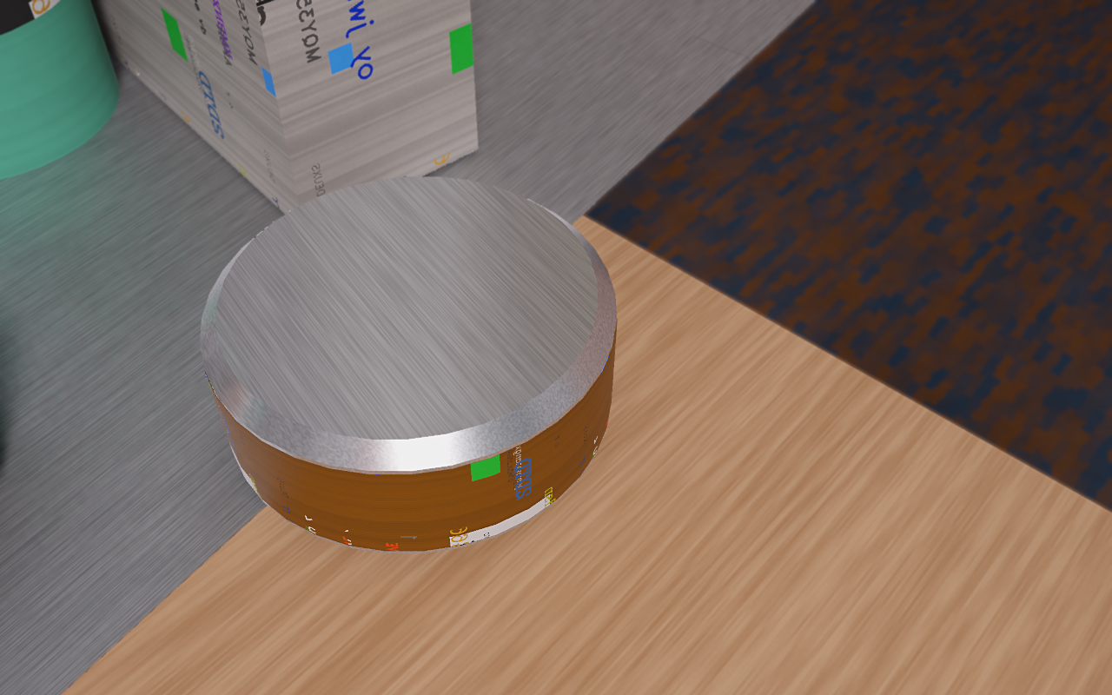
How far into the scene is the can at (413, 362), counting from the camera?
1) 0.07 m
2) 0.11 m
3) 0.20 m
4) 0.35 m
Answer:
3
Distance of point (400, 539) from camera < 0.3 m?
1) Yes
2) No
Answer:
1
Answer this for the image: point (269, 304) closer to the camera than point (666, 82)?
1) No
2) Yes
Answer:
2
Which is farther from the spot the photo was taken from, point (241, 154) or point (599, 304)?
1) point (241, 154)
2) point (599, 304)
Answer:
1
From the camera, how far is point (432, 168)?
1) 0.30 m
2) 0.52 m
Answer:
1
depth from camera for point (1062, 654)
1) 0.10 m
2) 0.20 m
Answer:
2
